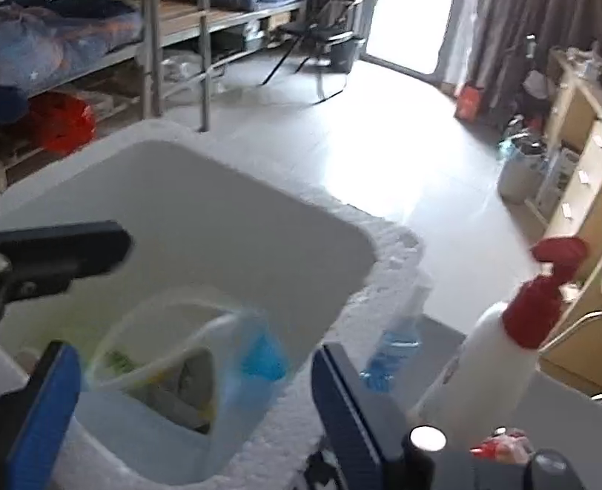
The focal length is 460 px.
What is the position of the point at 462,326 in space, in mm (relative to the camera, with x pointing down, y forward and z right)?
(287, 1555, 592)

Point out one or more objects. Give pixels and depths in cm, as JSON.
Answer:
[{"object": "box", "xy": [394, 247], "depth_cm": 20.5}, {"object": "white spray bottle", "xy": [476, 366], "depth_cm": 21.1}, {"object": "small blue bottle", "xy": [398, 344], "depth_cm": 27.1}]

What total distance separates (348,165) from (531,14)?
206.2 centimetres

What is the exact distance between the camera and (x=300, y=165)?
2110 millimetres

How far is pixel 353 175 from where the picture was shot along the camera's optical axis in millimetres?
2143

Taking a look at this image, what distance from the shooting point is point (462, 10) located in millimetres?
3106

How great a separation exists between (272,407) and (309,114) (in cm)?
255.8

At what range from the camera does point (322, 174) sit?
2.09m

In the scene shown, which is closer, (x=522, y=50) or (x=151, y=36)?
(x=151, y=36)

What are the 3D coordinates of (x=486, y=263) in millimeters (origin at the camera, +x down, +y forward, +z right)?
(83, 1862, 815)

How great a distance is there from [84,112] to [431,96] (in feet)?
8.55

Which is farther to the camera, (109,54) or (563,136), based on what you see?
(563,136)

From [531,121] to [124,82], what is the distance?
246.1 centimetres

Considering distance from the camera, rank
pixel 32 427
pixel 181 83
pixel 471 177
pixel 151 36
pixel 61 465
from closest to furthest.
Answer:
1. pixel 32 427
2. pixel 61 465
3. pixel 151 36
4. pixel 181 83
5. pixel 471 177

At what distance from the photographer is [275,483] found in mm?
114

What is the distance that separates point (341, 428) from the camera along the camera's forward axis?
0.10 m

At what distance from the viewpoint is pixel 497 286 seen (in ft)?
5.76

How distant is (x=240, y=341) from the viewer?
14.5 cm
